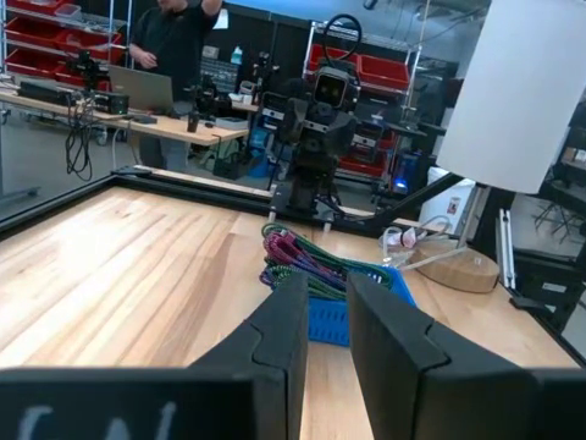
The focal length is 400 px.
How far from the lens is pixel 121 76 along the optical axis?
85.46 inches

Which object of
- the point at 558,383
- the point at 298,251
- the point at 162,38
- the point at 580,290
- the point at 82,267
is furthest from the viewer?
the point at 162,38

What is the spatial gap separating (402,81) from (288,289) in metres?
4.458

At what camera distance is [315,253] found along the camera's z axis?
42.8cm

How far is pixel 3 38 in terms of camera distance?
13.763ft

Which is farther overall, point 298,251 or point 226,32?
point 226,32

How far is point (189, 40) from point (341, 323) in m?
2.266

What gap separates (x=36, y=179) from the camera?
2.909 meters

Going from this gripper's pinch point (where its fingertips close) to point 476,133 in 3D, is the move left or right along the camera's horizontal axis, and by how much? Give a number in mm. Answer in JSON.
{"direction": "right", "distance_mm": 255}

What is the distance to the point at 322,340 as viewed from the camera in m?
0.421

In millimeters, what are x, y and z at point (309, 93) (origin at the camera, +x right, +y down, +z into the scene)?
(25, -194, 610)

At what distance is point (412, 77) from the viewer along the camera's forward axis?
4.086m

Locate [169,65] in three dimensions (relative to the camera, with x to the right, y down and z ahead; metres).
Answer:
(-0.712, -0.887, 2.269)

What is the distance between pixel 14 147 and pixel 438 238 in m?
3.984

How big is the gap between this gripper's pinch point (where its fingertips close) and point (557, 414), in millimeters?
75

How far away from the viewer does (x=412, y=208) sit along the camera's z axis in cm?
76.4

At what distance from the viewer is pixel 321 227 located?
0.769 meters

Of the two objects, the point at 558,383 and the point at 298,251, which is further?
the point at 298,251

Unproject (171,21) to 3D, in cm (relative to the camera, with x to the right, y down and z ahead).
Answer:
(-68.3, -111.6, 222.0)

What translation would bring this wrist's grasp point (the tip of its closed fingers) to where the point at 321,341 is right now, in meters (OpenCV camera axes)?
(0.020, 0.110, 0.312)

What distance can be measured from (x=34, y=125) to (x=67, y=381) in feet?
16.223

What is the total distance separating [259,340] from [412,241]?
2.104 ft

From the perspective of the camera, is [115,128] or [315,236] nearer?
[315,236]

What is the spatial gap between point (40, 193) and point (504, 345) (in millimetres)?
3010

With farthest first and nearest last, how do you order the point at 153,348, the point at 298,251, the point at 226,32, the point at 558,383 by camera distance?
the point at 226,32, the point at 298,251, the point at 153,348, the point at 558,383

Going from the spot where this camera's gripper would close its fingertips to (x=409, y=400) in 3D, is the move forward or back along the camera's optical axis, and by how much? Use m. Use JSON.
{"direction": "back", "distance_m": 0.045}

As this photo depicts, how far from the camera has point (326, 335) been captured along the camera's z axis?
41.8 cm
